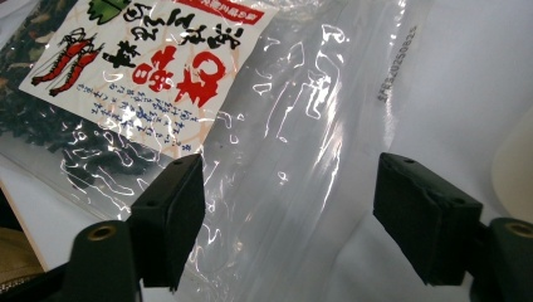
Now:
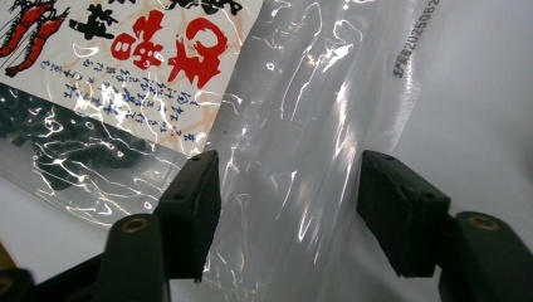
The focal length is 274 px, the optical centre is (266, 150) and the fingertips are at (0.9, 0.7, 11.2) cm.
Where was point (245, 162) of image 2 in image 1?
[233, 172]
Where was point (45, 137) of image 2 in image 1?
[73, 145]
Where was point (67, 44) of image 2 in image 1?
[98, 71]
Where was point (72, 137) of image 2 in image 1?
[94, 146]
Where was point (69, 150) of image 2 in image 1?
[90, 155]
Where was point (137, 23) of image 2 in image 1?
[155, 55]
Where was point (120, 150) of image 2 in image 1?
[130, 157]
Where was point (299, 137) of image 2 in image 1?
[282, 153]
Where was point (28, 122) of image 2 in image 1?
[61, 132]
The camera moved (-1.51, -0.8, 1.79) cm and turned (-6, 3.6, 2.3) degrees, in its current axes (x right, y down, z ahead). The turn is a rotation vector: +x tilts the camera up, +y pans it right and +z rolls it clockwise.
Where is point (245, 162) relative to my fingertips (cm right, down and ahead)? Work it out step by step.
Match in image 1: (233, 172)
Lens distortion: small
Corrected for the turn = (233, 172) rotated by (6, -3.6, -2.3) degrees = (216, 145)
Shift in x = 216 - 245 = -29 px
Pixels from centre = 216 - 266 = -50 px
Depth = (focal length * move right - pixels from centre * move ahead) / shift = (274 * (-1.51) - (-50) * 1.79) / (-29) = (-413.74 - (-89.5)) / (-29) = -324.24 / (-29) = 11.2 cm
Right of the camera = (x - centre x) * depth / focal length = (245 - 266) * 11.2 / 274 = -0.9 cm
Down from the camera = (y - centre y) * depth / focal length = (162 - 150) * 11.2 / 274 = 0.5 cm
Offset = (right, down, depth) - fingertips = (-0.9, 0.5, 11.2) - (0.9, 0.7, 11.2) = (-1.8, -0.2, 0.0) cm
Between the fingers? yes
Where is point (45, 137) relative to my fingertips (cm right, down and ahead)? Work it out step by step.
Match in image 1: (73, 145)
Lens distortion: small
Corrected for the turn = (73, 145) rotated by (6, -3.6, -2.3) degrees = (44, 124)
Shift in y = 124 - 137 = -13 px
Pixels from centre = 124 - 150 = -26 px
Depth = (focal length * move down - pixels from centre * move ahead) / shift = (274 * (-0.8) - (-26) * 1.79) / (-13) = (-219.2 - (-46.54)) / (-13) = -172.66 / (-13) = 13.3 cm
Right of the camera = (x - centre x) * depth / focal length = (45 - 266) * 13.3 / 274 = -10.7 cm
Down from the camera = (y - centre y) * depth / focal length = (137 - 150) * 13.3 / 274 = -0.6 cm
Offset = (right, down, depth) - fingertips = (-10.7, -0.6, 13.3) - (0.9, 0.7, 11.2) = (-11.6, -1.3, 2.1) cm
Between the fingers? no
